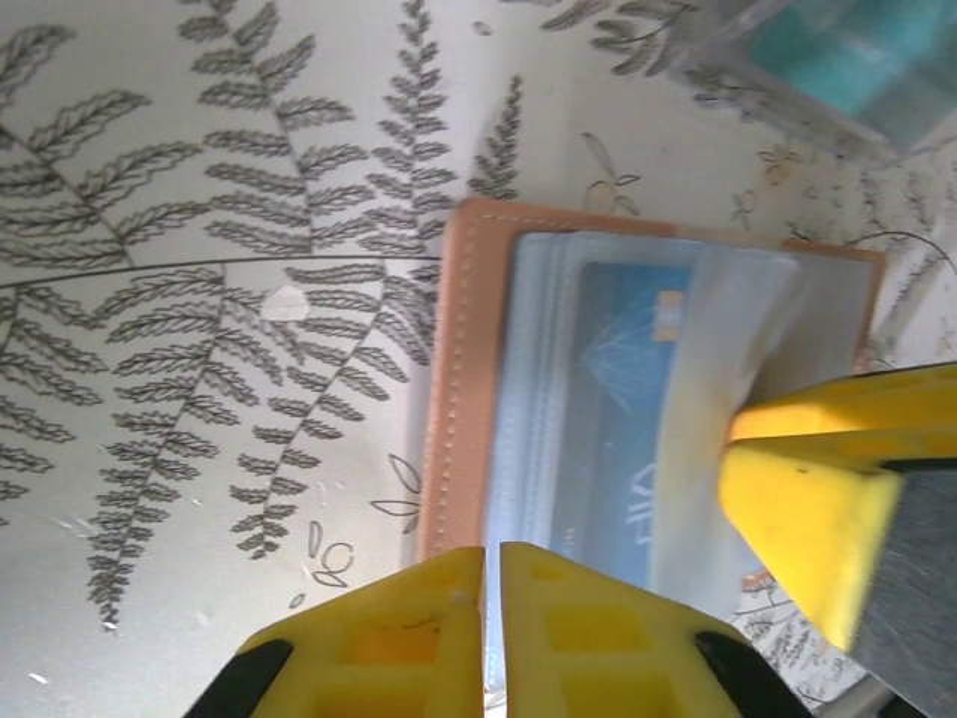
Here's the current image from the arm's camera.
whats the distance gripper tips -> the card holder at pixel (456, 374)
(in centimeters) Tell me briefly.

Roughly 3.6 cm.

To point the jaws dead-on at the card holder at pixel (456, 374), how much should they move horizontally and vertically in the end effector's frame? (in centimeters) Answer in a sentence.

Aligning the claw with the card holder at pixel (456, 374) in the gripper's own frame takes 0.7 cm to the left and 2.1 cm up.

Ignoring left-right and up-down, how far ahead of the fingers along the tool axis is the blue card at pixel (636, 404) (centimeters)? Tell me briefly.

Roughly 4.8 cm ahead of the tips.

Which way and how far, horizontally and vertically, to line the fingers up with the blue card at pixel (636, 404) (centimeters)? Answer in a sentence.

Translate 3.3 cm to the right and 0.3 cm up.

